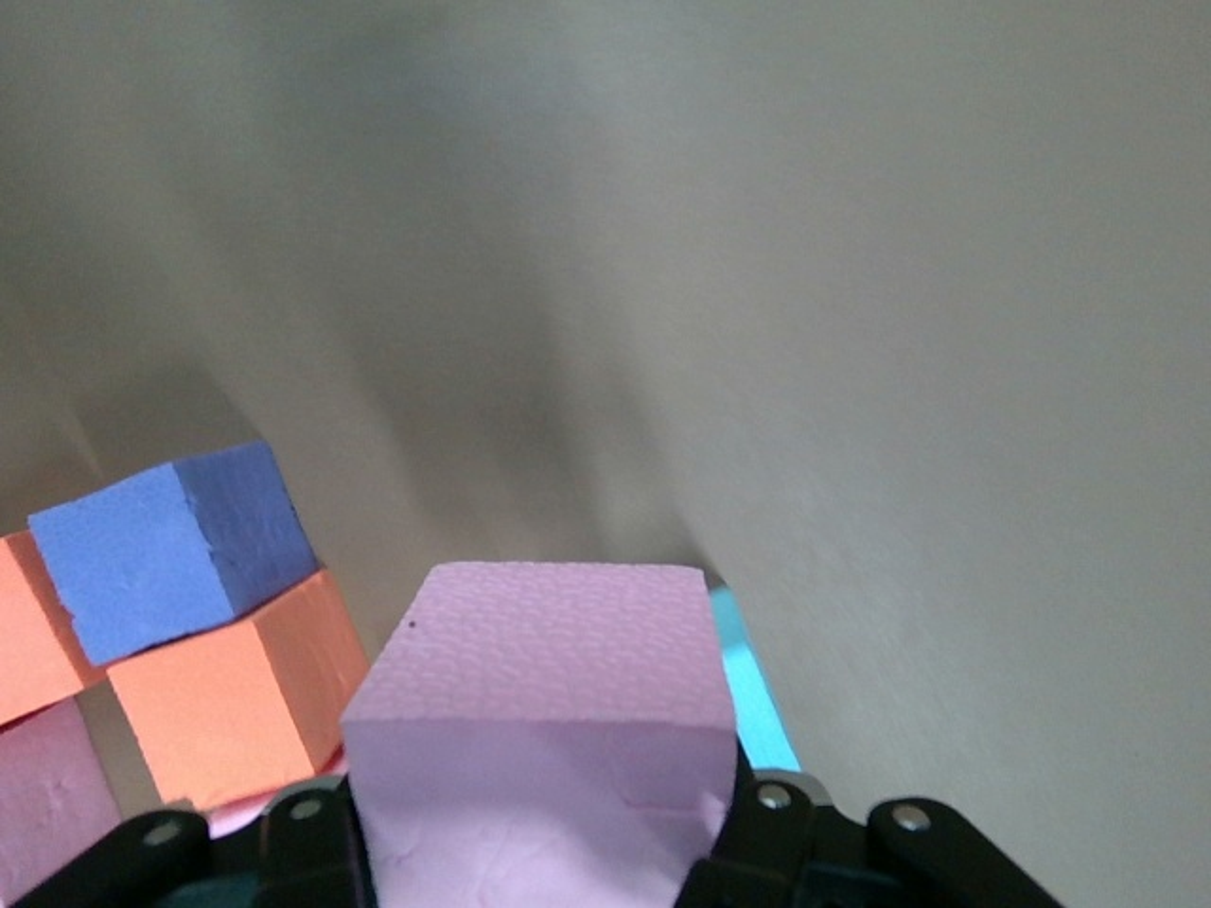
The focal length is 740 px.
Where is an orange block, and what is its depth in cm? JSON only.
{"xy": [233, 708], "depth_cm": 25.3}
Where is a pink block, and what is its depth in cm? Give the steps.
Pixel: (540, 727)
Edges: (345, 735), (735, 735)
Size in pixels = 735 - 345 = 390 px
Actual size ≈ 5.8 cm
Distance from the camera = focal length × actual size / size in pixels = 740 × 5.8 / 390 = 11.0 cm
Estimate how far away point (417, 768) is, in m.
0.11
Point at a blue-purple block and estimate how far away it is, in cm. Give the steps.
Pixel: (171, 553)
Edges: (145, 471), (207, 629)
Size in pixels = √((207 - 145)² + (629 - 471)²) = 170 px
Actual size ≈ 5.8 cm
Distance from the camera = focal length × actual size / size in pixels = 740 × 5.8 / 170 = 25.2 cm
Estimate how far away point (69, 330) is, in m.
0.30
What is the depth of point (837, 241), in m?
0.28
